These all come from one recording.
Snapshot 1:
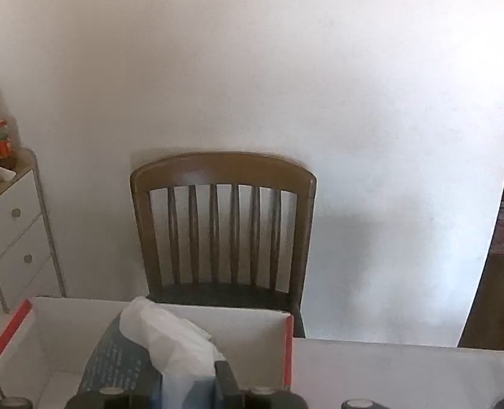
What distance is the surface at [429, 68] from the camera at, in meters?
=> 1.009 m.
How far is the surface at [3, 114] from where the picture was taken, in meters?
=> 1.077 m.
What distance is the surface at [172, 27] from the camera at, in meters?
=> 0.992 m.
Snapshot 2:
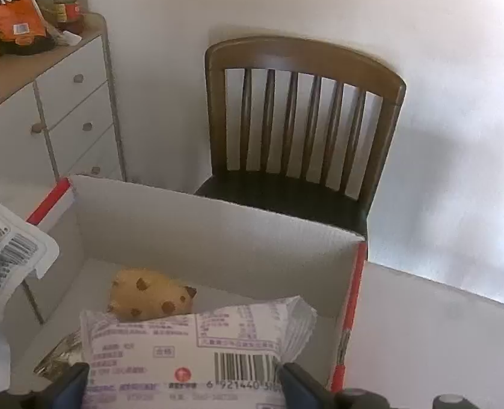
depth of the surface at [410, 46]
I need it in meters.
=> 0.929 m.
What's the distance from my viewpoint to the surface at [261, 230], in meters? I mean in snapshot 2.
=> 0.380 m.
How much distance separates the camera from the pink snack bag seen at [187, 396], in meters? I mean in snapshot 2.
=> 0.112 m.
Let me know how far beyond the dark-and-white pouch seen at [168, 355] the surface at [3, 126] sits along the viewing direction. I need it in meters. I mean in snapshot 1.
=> 0.901 m.
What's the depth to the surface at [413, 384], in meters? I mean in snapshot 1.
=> 0.467 m.
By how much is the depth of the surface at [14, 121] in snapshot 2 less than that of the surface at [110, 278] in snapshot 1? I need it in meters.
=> 0.499 m.
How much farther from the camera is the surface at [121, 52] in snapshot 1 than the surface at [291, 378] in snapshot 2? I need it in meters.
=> 0.901 m.
